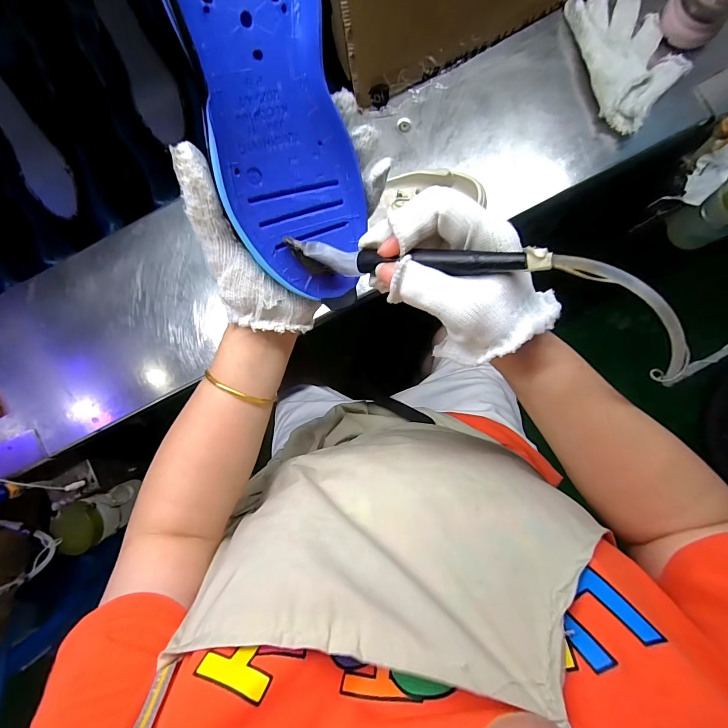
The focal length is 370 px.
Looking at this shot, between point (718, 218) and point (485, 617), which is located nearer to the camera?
point (485, 617)

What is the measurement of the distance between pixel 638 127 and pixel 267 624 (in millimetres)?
618

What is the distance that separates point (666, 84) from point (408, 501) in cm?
58.7

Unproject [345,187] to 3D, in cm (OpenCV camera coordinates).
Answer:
(-1.3, -12.2, 25.5)

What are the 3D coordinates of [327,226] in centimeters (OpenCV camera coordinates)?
(-2.7, -9.9, 26.6)

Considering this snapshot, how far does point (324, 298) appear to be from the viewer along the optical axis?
0.915 ft

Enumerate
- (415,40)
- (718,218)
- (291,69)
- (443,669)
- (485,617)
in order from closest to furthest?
(443,669)
(485,617)
(291,69)
(415,40)
(718,218)

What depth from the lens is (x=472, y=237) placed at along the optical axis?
0.212 metres

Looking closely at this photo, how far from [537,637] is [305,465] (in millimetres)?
198

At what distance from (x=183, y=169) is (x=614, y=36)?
1.856 ft

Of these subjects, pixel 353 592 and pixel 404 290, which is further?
pixel 404 290

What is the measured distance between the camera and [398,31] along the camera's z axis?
0.411m

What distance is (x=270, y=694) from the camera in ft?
0.510

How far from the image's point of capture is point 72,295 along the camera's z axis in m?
0.506

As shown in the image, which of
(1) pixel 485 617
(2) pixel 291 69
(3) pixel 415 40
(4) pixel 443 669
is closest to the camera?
(4) pixel 443 669

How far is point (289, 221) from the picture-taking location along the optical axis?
0.253 metres

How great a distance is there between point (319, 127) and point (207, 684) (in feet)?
0.979

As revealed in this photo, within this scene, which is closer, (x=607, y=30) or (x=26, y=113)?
(x=607, y=30)

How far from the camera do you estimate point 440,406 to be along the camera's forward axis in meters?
0.542

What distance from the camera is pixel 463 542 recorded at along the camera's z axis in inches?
8.03

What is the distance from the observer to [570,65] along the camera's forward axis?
1.600 feet

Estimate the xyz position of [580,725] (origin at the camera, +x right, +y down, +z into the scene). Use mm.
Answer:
(83, 138, 141)

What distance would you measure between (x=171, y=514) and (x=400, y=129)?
1.690 feet
